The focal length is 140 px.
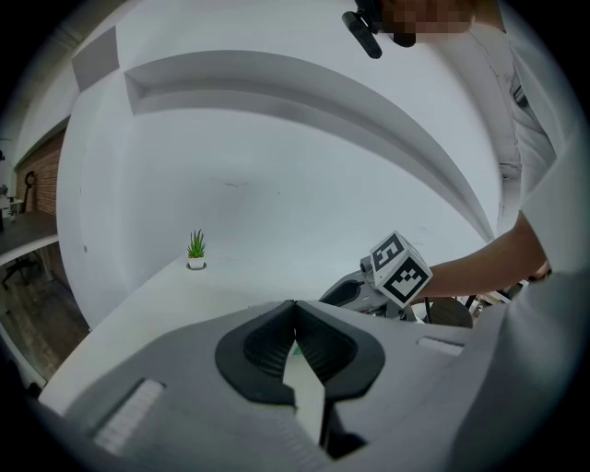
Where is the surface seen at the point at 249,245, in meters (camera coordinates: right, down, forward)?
(-0.179, 0.046, 0.528)

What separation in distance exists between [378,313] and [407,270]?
0.101 meters

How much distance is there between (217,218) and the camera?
18.97 inches

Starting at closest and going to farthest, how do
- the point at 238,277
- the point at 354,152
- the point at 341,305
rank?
the point at 341,305
the point at 238,277
the point at 354,152

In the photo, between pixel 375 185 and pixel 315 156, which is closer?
pixel 315 156

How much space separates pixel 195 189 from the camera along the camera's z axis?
0.442m

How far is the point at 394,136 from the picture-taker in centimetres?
54.1

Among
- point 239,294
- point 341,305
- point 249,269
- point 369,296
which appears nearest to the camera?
point 369,296

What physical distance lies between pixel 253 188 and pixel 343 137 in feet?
1.414

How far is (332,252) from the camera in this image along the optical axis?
604 millimetres

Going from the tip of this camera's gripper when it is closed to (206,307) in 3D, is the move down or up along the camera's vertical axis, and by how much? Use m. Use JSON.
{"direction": "down", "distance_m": 0.115}

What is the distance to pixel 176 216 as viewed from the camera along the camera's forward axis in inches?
17.55

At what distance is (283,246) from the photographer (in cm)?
55.5

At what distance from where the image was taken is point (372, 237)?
2.075 feet

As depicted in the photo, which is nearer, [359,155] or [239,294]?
[239,294]

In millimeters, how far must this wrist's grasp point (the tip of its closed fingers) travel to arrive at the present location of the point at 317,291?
357

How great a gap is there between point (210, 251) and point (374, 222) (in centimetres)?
73.9

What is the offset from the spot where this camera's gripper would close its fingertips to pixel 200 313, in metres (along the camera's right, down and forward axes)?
(-0.211, 0.119, 0.130)

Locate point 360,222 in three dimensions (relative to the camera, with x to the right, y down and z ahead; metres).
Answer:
(0.301, -0.052, 0.599)

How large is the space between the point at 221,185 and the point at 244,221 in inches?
6.26

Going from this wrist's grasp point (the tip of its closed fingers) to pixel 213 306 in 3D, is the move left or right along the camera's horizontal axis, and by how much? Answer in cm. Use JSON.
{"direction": "left", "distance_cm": 19.7}

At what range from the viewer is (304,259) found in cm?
58.6

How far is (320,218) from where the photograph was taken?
558 mm

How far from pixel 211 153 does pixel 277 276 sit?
51.5 cm

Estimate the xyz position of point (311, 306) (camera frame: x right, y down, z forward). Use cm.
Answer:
(1.2, 5.3, 9.5)

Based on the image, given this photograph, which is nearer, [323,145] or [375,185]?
[323,145]

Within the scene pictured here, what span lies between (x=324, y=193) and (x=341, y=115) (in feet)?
1.190
